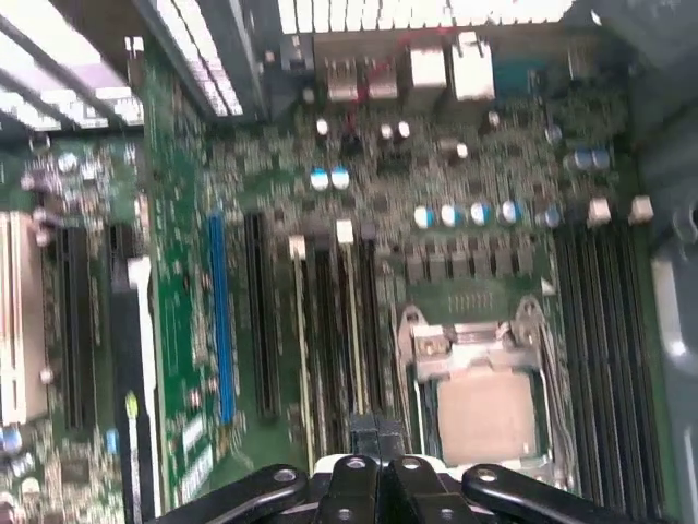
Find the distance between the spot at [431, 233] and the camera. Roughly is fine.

20 cm

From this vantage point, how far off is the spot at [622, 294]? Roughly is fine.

21 cm

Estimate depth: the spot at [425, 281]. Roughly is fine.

20 cm

